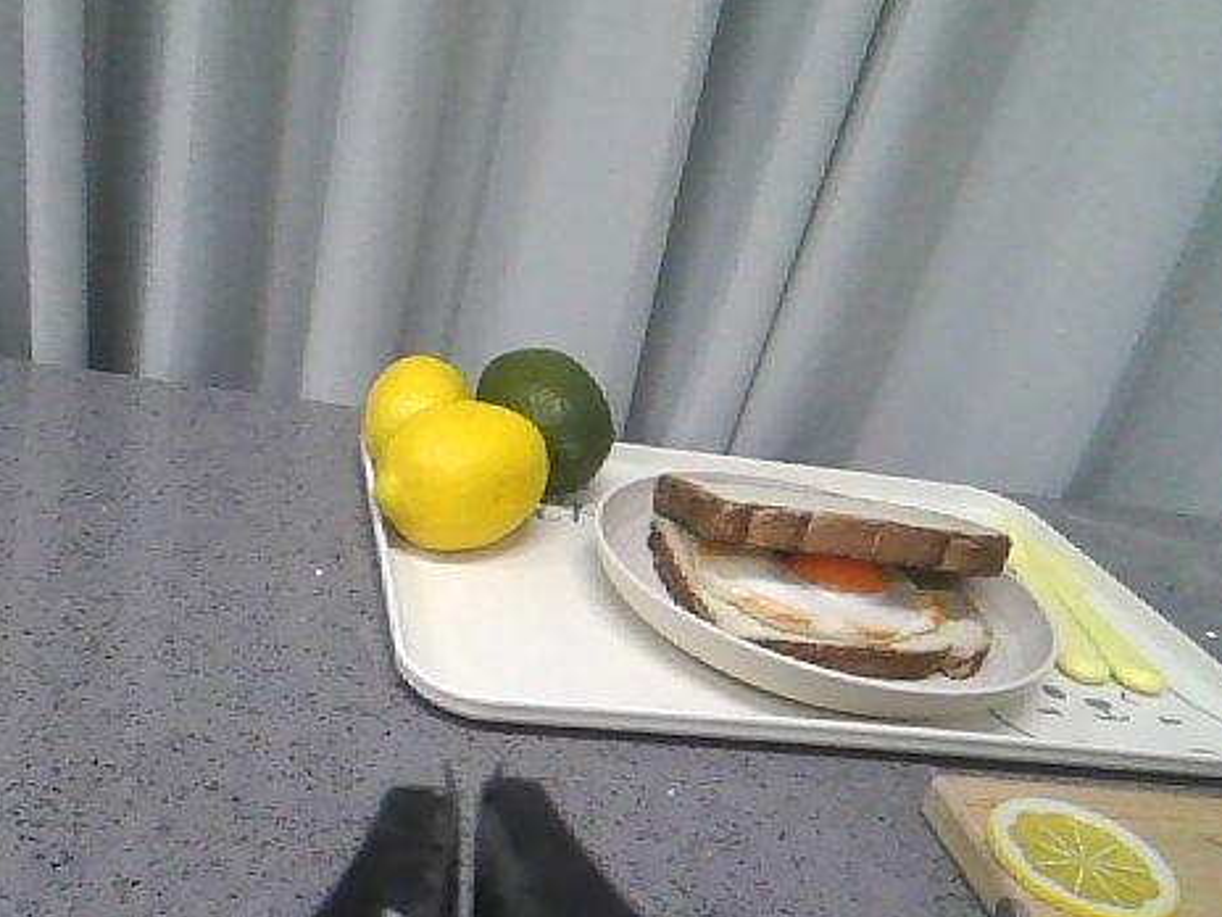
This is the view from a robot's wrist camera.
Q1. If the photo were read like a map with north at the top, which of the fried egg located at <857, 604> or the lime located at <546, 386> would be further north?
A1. the lime

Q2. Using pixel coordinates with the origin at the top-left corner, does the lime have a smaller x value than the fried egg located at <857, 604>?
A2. yes

